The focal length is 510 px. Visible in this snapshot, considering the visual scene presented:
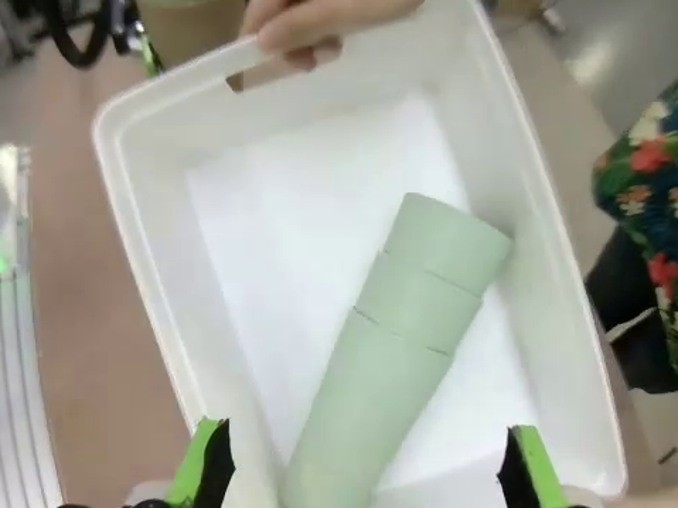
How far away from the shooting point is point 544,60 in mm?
1963

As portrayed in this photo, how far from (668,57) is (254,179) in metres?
2.66

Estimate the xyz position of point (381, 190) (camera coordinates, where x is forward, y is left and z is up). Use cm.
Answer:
(36.3, -3.1, 4.6)

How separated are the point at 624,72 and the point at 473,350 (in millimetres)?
2240

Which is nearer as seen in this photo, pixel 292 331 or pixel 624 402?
pixel 292 331

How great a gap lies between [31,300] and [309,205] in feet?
1.75

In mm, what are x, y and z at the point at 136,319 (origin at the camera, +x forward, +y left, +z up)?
(502, 213, -67)

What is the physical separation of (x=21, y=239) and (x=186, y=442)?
1.554 ft

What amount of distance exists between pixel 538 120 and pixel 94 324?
5.785 feet

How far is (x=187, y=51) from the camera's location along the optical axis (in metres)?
0.35

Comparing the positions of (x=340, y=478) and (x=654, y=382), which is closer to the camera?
(x=340, y=478)

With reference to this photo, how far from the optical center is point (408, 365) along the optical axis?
302mm

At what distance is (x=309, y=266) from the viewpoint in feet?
1.19

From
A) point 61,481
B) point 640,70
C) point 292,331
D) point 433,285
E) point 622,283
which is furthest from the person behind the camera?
point 640,70

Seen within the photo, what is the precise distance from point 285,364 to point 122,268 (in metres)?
0.27

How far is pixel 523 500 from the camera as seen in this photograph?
104mm

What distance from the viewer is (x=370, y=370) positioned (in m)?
0.30

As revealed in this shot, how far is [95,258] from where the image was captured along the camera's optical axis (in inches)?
20.85

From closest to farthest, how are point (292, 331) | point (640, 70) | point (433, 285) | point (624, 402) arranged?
point (433, 285), point (292, 331), point (624, 402), point (640, 70)

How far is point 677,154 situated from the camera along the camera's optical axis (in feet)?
1.62

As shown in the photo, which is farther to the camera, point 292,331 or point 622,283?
point 622,283

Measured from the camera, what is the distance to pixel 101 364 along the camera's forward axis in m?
0.48

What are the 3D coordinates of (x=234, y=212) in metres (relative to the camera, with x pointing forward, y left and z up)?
(0.361, 0.076, 0.030)
